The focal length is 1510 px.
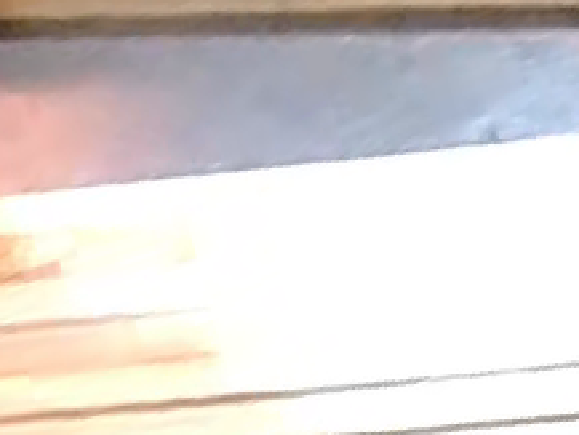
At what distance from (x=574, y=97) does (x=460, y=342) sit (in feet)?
0.480

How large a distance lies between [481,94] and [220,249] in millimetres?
142

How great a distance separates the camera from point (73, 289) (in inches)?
19.23

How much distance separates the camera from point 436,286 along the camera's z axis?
47.5 centimetres

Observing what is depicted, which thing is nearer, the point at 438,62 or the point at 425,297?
the point at 425,297

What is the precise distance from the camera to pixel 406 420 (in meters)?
0.458

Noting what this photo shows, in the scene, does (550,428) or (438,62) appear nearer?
(550,428)

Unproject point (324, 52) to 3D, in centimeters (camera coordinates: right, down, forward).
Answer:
(1.4, -6.4, 58.8)

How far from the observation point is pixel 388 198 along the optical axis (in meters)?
0.489

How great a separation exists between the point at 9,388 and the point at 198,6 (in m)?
0.181

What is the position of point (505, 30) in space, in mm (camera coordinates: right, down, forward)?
(83, -71, 580)

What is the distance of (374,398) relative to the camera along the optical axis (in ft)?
1.513

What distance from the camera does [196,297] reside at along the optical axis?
0.483 m

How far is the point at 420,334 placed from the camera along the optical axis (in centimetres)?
46.7

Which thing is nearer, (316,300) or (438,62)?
(316,300)

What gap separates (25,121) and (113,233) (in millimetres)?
122

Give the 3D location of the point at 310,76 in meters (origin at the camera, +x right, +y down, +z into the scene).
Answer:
(0.009, -0.055, 0.589)

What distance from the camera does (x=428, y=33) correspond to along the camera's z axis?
58.2 centimetres

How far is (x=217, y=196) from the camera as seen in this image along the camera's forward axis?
49.7cm

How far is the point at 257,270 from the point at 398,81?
130 millimetres

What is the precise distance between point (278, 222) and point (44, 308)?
0.262ft
